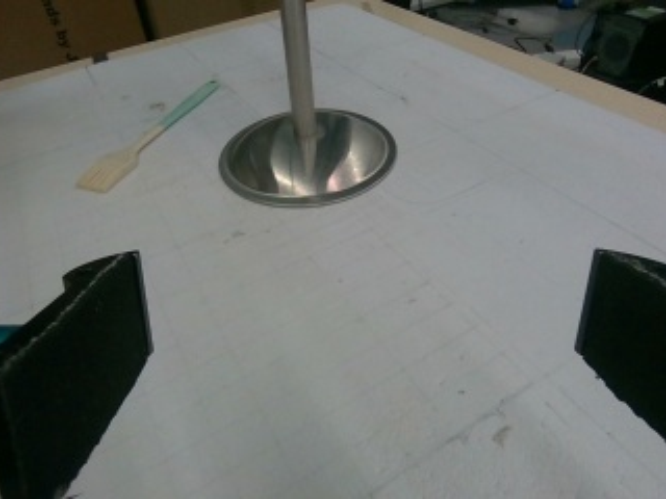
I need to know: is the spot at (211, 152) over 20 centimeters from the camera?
yes

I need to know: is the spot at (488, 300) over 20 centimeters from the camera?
yes

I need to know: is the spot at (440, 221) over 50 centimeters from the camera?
no

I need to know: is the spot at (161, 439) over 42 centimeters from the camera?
no

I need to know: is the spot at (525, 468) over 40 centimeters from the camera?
no

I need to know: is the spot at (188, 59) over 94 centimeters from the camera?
no

